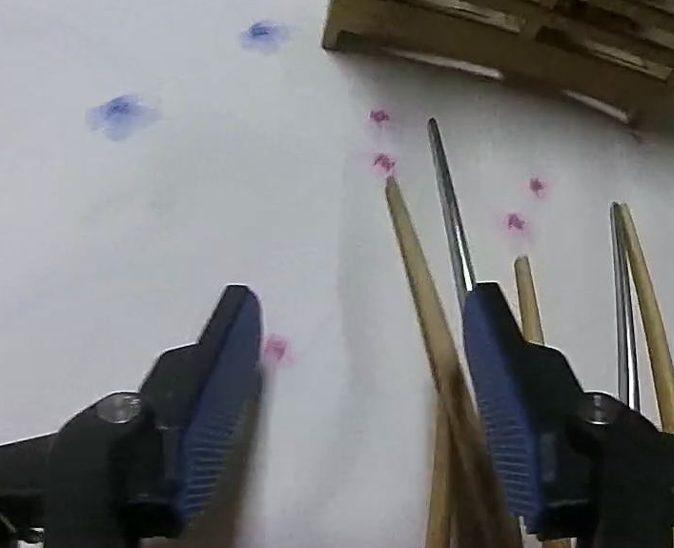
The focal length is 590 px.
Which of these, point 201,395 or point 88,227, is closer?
point 201,395

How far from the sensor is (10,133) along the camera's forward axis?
0.155 metres

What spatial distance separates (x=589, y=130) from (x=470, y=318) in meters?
0.128

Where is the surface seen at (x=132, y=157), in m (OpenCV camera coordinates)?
(-0.060, -0.032, 0.163)

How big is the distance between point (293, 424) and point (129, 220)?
7.0 cm

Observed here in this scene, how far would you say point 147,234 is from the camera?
0.509ft

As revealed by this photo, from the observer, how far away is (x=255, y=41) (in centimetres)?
19.1

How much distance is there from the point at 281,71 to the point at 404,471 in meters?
0.131

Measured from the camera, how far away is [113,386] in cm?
13.8

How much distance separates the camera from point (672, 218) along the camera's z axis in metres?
0.205

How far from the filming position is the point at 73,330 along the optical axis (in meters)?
0.140

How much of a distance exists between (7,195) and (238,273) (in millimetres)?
71

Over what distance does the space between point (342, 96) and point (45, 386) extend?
129 millimetres

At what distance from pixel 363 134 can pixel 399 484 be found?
10.8 centimetres

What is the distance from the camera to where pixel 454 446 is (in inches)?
5.97

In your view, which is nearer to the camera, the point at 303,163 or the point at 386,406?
the point at 386,406

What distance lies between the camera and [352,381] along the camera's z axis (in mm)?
154

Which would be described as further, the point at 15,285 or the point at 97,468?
the point at 15,285

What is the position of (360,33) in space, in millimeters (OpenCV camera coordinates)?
(8, -83, 193)

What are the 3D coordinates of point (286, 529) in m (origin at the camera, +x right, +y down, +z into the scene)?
(-0.012, 0.063, 0.135)

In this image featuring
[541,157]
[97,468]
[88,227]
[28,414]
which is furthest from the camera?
[541,157]

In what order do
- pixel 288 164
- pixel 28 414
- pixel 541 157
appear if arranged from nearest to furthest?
pixel 28 414
pixel 288 164
pixel 541 157

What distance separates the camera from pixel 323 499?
0.459 feet
